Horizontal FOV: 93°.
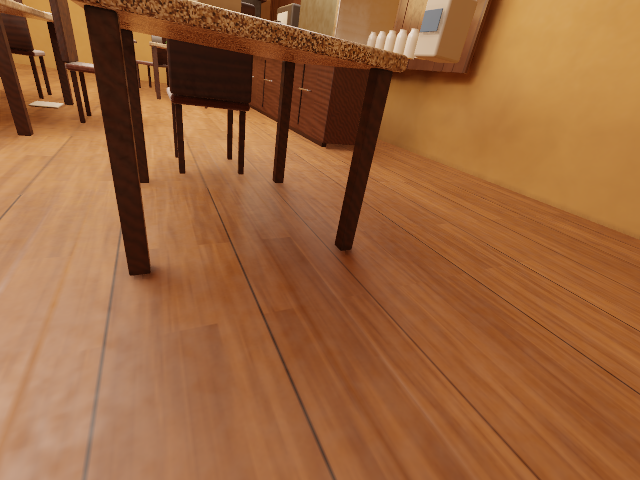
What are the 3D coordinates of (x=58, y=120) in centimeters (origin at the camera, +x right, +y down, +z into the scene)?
(-221.6, -101.3, 255.6)

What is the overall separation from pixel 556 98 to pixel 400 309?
263.3cm

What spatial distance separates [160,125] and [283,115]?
73.88 inches

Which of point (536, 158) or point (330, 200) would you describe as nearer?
point (330, 200)

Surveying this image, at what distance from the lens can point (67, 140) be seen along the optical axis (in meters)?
2.104

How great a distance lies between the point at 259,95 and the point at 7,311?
4958 millimetres

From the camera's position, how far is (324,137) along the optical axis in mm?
3217

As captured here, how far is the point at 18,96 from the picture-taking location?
6.362ft

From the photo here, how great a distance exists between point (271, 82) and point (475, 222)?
3.774 meters

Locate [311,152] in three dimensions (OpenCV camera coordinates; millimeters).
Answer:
(-84, -865, 2983)

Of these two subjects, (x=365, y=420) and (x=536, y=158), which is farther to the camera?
(x=536, y=158)

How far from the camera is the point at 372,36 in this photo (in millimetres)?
2750

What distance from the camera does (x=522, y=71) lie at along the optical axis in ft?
8.848

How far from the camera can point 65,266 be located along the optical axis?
37.43 inches

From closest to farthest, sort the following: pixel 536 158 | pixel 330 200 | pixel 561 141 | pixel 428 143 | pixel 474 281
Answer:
pixel 474 281
pixel 330 200
pixel 561 141
pixel 536 158
pixel 428 143

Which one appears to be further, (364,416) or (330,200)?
(330,200)

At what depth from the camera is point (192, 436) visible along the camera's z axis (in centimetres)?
57.9

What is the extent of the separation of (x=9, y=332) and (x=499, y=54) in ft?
12.478

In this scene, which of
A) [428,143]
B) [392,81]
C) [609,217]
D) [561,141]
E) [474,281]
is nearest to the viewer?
[474,281]

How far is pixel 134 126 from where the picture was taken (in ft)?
4.918

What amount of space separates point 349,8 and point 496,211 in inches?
83.61

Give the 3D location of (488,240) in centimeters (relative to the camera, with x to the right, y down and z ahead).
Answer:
(93.8, 0.3, 168.0)

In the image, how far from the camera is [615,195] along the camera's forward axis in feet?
7.267
